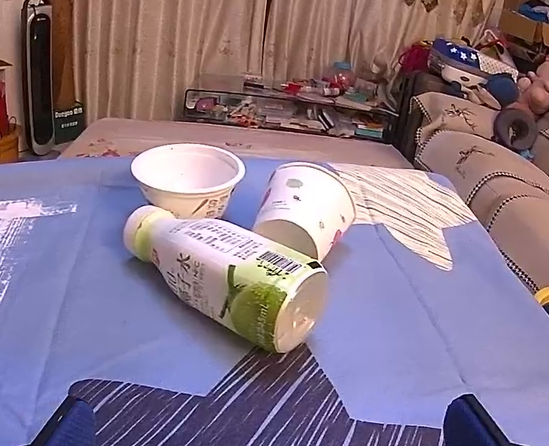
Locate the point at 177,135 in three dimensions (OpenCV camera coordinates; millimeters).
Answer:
(-503, -468, 2214)

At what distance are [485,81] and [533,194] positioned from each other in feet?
3.266

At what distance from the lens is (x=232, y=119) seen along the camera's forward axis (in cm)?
248.2

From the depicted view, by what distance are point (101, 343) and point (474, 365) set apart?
0.247m

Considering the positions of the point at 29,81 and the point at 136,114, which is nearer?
the point at 29,81

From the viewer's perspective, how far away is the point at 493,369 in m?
0.261

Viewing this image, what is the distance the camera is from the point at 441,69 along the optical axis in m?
2.186

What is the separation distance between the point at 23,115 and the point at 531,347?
256.4 centimetres

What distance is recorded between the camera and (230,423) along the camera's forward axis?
20.4 cm

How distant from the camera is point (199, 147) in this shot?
388 mm

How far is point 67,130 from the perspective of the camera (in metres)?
2.401

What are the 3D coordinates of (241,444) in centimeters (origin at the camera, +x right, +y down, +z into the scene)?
(-1.6, 10.9, 19.3)

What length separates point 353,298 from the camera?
31.0 centimetres

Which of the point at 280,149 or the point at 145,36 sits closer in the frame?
the point at 280,149

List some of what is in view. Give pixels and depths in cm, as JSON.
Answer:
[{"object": "tipped green-and-white bottle", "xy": [230, 279], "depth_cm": 24.0}, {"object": "upright white bowl", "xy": [188, 177], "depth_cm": 37.0}, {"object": "tipped paper cup", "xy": [304, 208], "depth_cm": 30.6}]

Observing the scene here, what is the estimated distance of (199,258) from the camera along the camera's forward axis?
0.252m

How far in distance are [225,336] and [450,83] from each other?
228.3 centimetres

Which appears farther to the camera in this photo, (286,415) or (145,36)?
(145,36)
